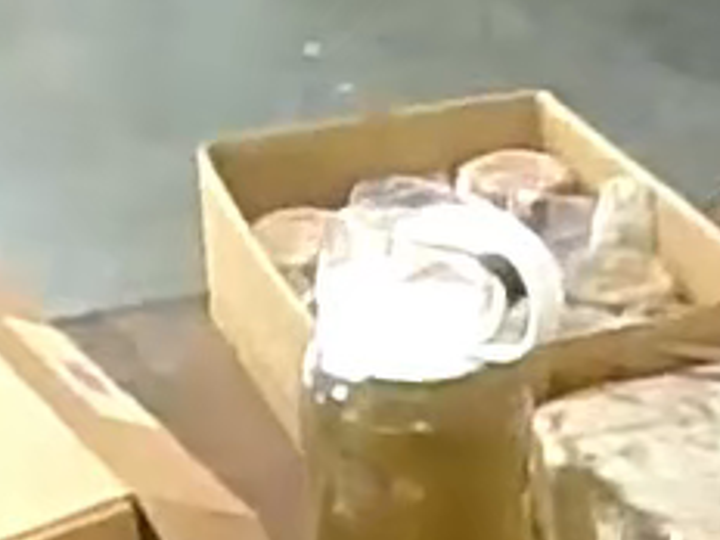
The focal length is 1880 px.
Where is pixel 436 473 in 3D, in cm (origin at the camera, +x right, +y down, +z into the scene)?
(3.5, 9.3, 85.8)

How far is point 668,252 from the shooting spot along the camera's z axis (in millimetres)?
1105

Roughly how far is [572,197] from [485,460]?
341mm

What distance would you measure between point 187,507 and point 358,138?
0.313 m

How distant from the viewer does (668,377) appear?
3.201 feet

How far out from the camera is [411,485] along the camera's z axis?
2.756ft

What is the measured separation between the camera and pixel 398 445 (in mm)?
853

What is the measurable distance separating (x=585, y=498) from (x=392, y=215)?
0.547 feet

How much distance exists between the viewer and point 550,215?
1156 millimetres

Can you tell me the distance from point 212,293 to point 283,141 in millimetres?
131

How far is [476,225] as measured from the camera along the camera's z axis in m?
0.817

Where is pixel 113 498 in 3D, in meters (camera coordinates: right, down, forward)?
(-0.118, 0.110, 0.904)

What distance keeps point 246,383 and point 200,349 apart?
40 mm

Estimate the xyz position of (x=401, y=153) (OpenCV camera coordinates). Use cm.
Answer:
(2.7, -7.4, 121.0)

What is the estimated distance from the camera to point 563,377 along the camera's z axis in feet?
3.238

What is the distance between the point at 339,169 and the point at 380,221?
326 millimetres

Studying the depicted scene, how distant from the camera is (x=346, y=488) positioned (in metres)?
0.842

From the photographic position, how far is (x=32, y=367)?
103.8 cm
